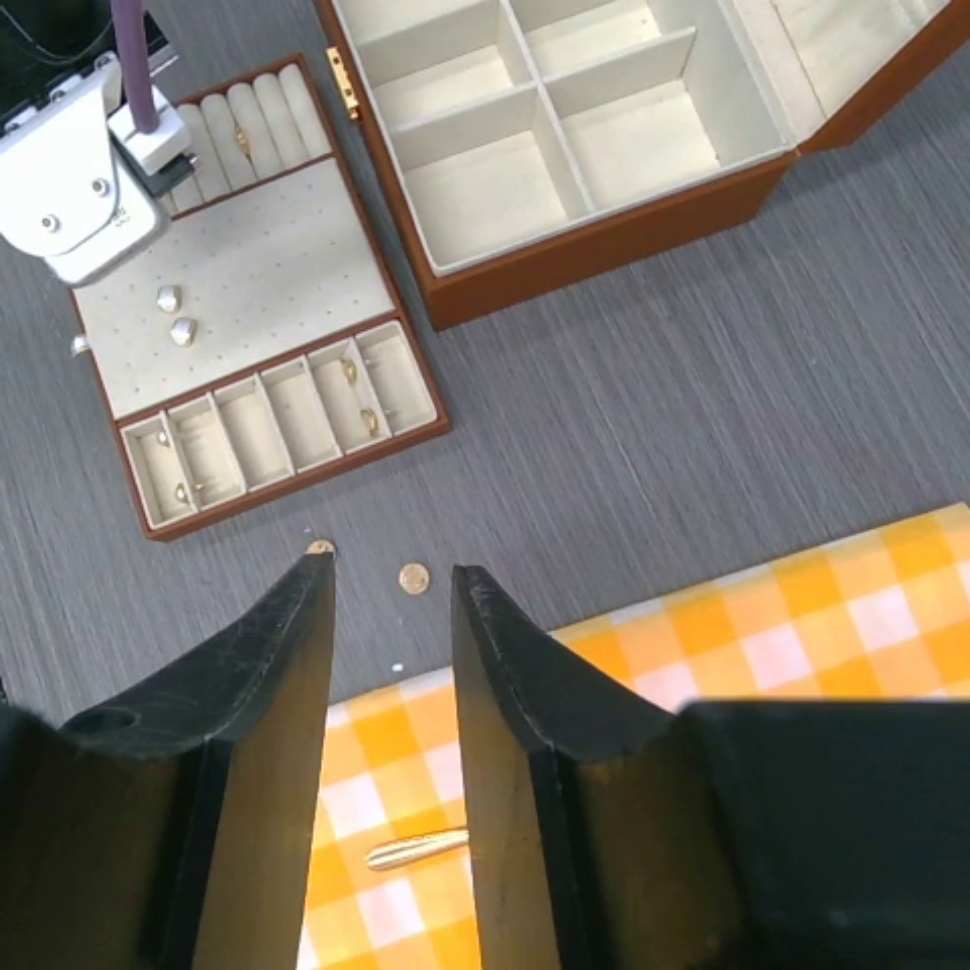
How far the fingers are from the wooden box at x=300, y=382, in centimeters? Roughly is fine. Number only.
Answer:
26
